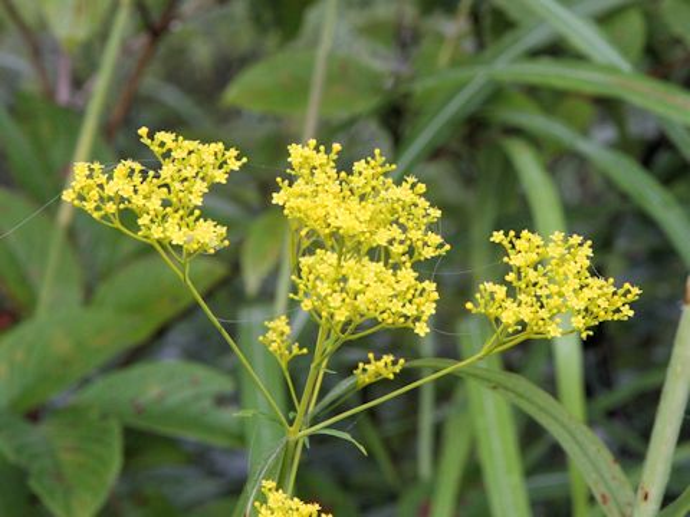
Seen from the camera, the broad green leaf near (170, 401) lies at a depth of 754 millimetres.
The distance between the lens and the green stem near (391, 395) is 381 millimetres.
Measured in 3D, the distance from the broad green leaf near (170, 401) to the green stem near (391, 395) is 386 millimetres.
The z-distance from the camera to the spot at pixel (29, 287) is 863 millimetres.
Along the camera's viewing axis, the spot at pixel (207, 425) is 749 millimetres out.
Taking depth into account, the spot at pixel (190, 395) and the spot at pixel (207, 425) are 19 millimetres apart.
